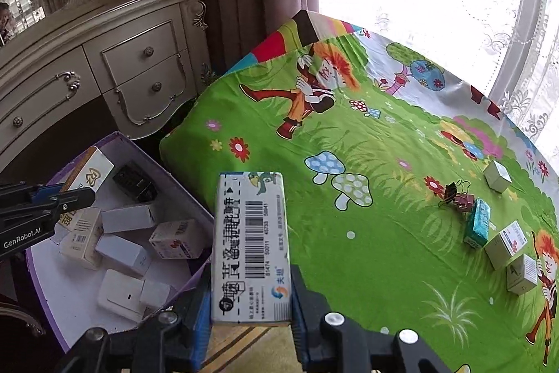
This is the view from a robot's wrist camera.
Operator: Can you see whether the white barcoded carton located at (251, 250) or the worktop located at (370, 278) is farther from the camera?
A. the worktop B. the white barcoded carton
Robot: A
